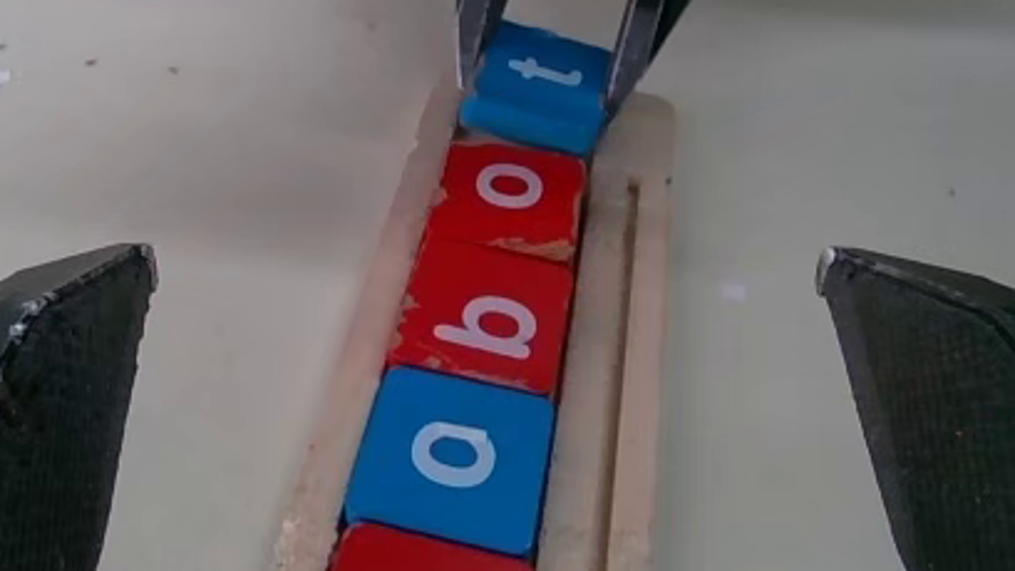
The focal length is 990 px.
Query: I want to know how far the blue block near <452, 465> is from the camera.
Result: Somewhere near 0.166 meters.
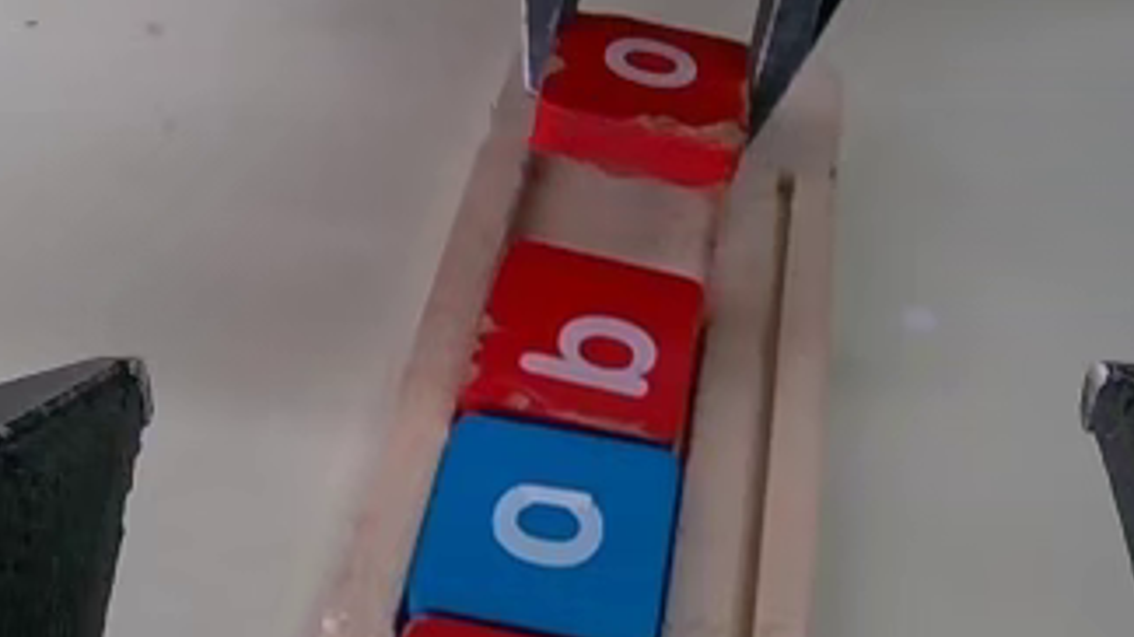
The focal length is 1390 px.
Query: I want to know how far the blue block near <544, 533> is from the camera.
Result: Somewhere near 0.177 meters.
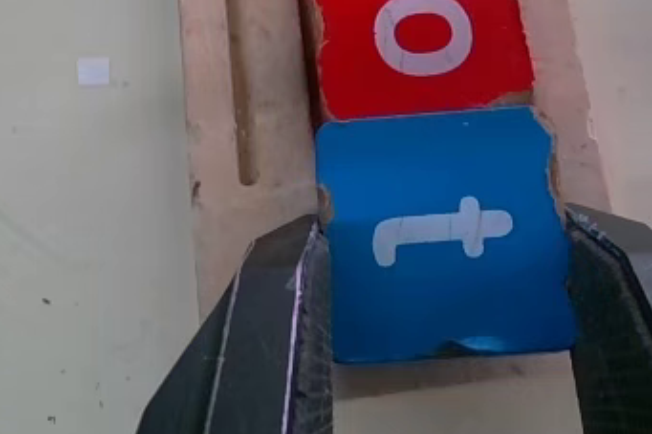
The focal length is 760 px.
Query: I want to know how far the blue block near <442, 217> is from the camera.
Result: Somewhere near 0.096 meters.
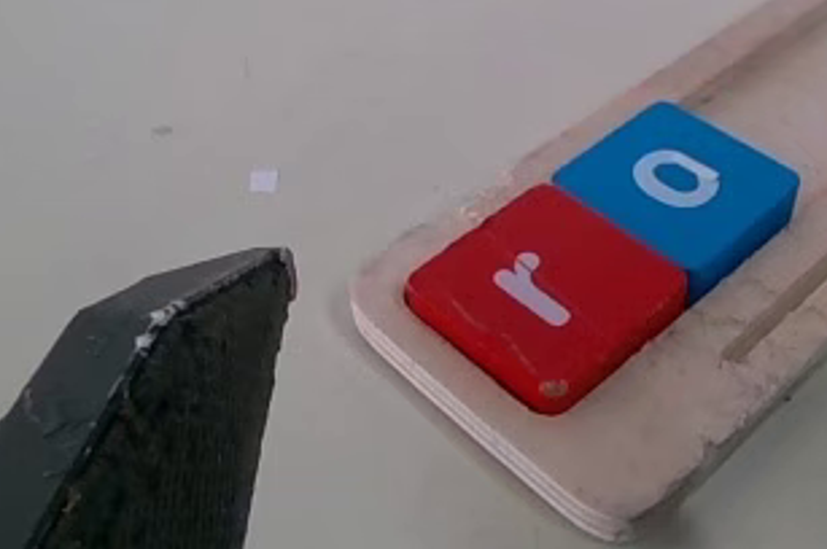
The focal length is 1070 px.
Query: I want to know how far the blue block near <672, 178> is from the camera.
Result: Somewhere near 0.168 meters.
